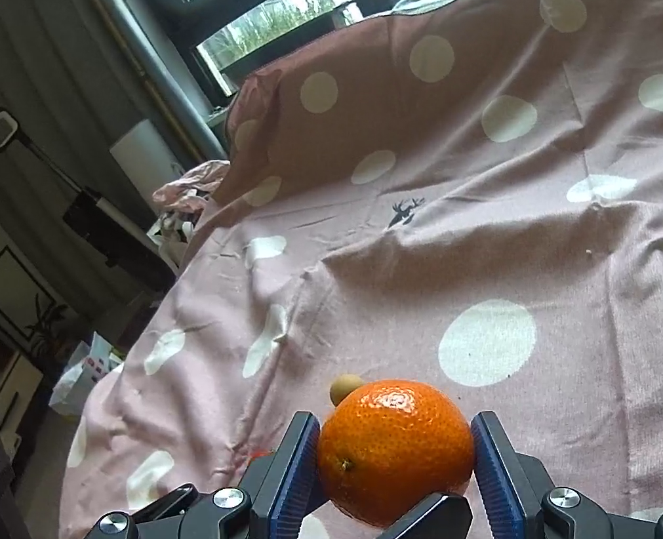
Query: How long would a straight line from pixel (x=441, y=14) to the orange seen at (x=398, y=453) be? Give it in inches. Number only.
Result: 23.2
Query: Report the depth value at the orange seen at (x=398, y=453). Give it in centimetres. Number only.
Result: 9.1
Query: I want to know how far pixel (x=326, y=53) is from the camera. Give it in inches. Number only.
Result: 23.1
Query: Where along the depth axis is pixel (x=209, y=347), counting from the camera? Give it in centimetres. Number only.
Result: 41.2
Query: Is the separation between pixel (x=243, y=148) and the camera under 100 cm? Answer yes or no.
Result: yes
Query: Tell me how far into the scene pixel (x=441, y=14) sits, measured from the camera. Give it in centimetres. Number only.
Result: 48.5
